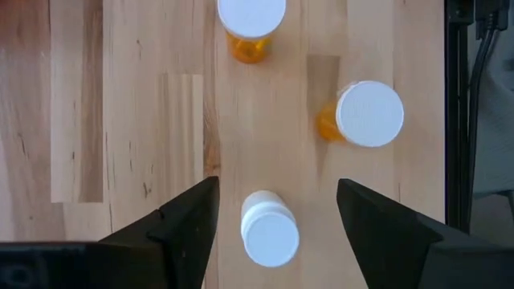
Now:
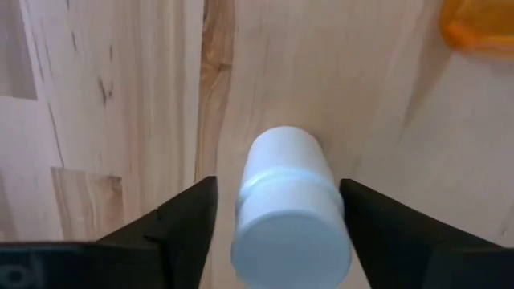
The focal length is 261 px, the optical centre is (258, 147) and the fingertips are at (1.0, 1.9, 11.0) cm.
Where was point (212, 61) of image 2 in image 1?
[209, 164]
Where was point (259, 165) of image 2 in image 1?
[246, 208]
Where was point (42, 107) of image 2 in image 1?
[105, 205]
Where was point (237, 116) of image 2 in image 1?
[227, 191]
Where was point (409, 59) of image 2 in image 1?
[309, 149]
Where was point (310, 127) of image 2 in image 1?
[271, 190]
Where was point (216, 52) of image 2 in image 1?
[211, 159]
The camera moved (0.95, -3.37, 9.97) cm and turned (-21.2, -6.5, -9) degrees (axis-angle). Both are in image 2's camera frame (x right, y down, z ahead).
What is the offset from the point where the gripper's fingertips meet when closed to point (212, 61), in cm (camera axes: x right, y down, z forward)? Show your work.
Match in image 1: (209, 164)
Lens distortion: small
Corrected for the turn = (209, 164) rotated by (21.2, 6.5, 9) degrees = (243, 60)
Shift in x = 243 - 212 = 31 px
Pixels from centre = 243 - 258 = -15 px
Depth = (focal length * move right - pixels from centre * move ahead) / shift = (261 * 0.95 - (-15) * 9.97) / 31 = (247.95 - (-149.55)) / 31 = 397.5 / 31 = 12.8 cm
Right of the camera = (x - centre x) * depth / focal length = (212 - 258) * 12.8 / 261 = -2.3 cm
Down from the camera = (y - centre y) * depth / focal length = (61 - 147) * 12.8 / 261 = -4.2 cm
Offset = (right, down, depth) - fingertips = (-2.3, -4.2, 12.8) - (1.0, 1.9, 11.0) = (-3.3, -6.1, 1.8) cm
Between the fingers? no
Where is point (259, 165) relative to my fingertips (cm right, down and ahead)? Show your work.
Match in image 1: (246, 208)
Lens distortion: small
Corrected for the turn = (246, 208) rotated by (21.2, 6.5, 9) degrees = (274, 110)
Shift in y = 110 - 165 = -55 px
Pixels from centre = 110 - 147 = -37 px
Depth = (focal length * move down - pixels from centre * move ahead) / shift = (261 * (-3.37) - (-37) * 9.97) / (-55) = (-879.57 - (-368.89)) / (-55) = -510.68 / (-55) = 9.3 cm
Right of the camera = (x - centre x) * depth / focal length = (259 - 258) * 9.3 / 261 = 0.0 cm
Down from the camera = (y - centre y) * depth / focal length = (165 - 147) * 9.3 / 261 = 0.6 cm
Offset = (right, down, depth) - fingertips = (0.0, 0.6, 9.3) - (1.0, 1.9, 11.0) = (-1.0, -1.3, -1.7) cm
Between the fingers? maybe
